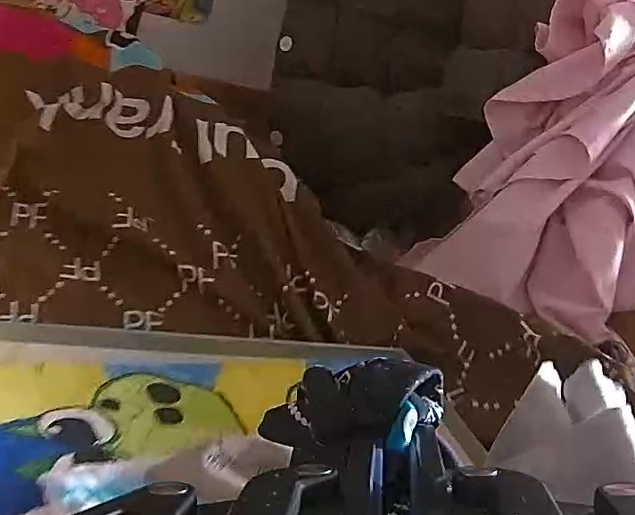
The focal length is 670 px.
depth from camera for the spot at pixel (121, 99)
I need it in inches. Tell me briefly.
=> Approximately 26 inches.
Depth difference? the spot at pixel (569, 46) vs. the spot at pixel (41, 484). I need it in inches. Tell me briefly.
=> Approximately 13 inches.
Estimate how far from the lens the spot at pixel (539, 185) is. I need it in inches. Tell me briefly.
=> The depth is 23 inches.
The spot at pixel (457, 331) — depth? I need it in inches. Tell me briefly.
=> Around 23 inches.
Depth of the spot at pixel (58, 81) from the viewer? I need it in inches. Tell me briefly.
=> Maybe 26 inches.
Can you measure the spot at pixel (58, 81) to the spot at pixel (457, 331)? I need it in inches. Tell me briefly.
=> About 19 inches.
